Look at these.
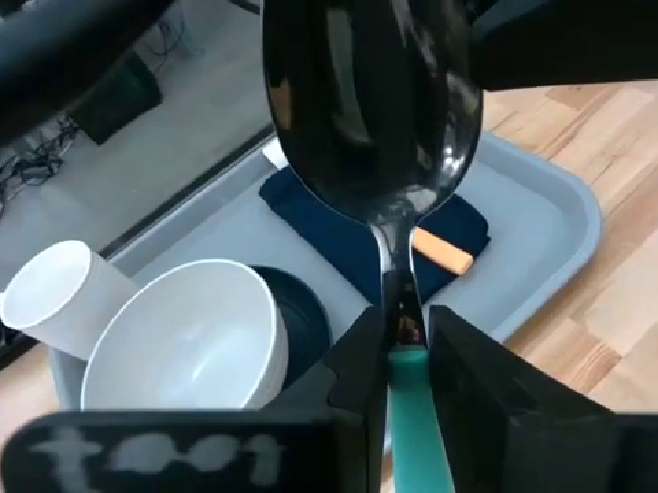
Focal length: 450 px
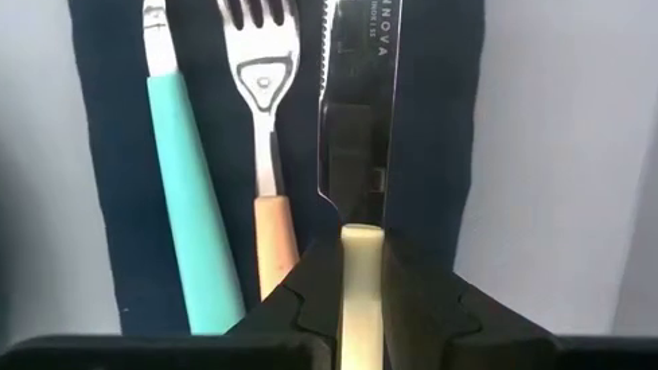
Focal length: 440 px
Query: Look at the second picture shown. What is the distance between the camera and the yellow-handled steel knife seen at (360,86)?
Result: 3.8 inches.
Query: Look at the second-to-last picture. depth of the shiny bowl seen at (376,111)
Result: 3.4 inches.
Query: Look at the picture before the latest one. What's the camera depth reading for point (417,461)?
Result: 3.6 inches.
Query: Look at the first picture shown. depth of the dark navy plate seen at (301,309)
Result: 14.1 inches.
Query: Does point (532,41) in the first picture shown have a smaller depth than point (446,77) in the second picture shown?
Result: Yes.
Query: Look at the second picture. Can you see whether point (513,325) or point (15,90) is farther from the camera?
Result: Point (15,90).
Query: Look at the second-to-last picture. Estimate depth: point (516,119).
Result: 17.4 inches.
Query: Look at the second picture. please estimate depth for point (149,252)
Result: 6.2 inches.
